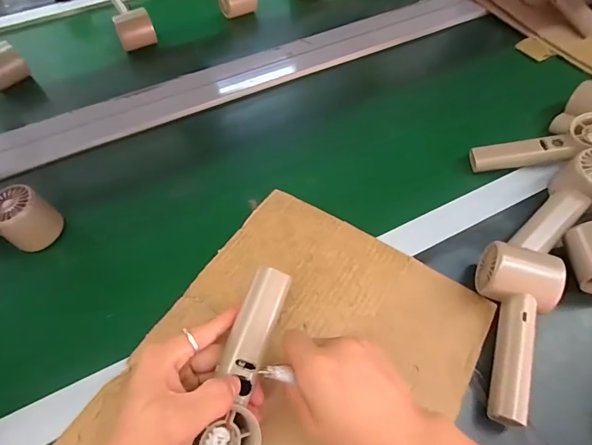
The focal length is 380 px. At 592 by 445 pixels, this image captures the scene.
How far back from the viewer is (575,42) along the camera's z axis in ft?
2.020

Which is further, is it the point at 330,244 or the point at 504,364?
the point at 330,244

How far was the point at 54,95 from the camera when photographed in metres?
0.792

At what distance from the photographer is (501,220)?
0.440 metres

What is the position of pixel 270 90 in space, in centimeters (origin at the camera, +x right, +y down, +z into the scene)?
(-4.2, -21.3, 60.4)

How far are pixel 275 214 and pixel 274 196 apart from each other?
0.027 m

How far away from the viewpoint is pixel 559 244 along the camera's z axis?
418 millimetres

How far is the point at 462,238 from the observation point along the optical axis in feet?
1.451

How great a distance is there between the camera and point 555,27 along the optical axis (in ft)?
2.082

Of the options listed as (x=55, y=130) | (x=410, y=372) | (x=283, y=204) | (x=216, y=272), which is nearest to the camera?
(x=410, y=372)

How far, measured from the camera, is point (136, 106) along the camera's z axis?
554 millimetres

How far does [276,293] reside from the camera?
1.048ft

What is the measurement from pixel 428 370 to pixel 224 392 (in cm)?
19.5

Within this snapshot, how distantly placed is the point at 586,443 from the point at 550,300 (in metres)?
0.120

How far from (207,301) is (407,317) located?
201 mm

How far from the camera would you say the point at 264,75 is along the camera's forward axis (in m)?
0.604

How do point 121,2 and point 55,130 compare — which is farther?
point 121,2

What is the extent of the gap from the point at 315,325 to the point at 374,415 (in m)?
0.113

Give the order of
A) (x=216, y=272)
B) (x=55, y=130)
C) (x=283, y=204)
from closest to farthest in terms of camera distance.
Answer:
(x=216, y=272) < (x=283, y=204) < (x=55, y=130)

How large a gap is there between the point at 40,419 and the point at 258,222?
11.15 inches

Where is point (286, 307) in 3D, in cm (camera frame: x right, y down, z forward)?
(-1.0, 8.5, 38.5)

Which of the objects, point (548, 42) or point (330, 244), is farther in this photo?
point (548, 42)

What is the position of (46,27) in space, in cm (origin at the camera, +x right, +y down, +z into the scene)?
(-50.6, -39.4, 72.2)
